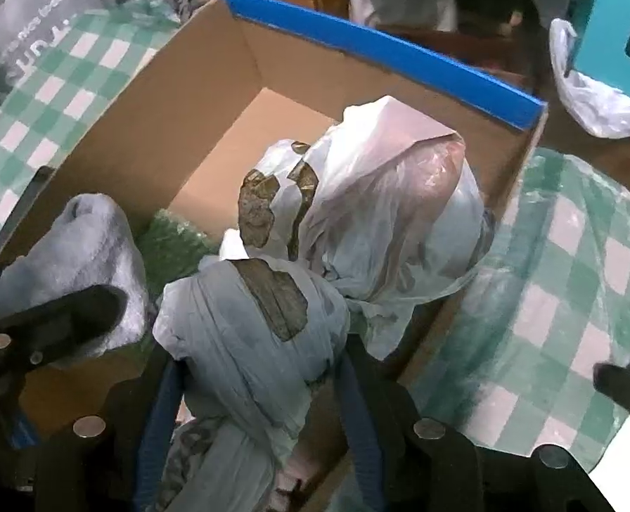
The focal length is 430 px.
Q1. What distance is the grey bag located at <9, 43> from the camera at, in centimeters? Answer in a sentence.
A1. The grey bag located at <9, 43> has a depth from the camera of 40.4 cm.

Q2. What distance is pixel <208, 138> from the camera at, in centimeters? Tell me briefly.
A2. Pixel <208, 138> has a depth from the camera of 33.1 cm.

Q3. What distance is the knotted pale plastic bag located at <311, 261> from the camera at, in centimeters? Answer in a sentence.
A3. The knotted pale plastic bag located at <311, 261> has a depth from the camera of 12.0 cm.

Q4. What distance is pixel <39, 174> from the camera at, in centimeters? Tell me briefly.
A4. Pixel <39, 174> has a depth from the camera of 37.3 cm.

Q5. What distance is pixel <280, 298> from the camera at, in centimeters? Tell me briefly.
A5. Pixel <280, 298> has a depth from the camera of 10.5 cm.

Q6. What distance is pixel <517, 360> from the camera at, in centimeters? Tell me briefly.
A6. Pixel <517, 360> has a depth from the camera of 25.1 cm.

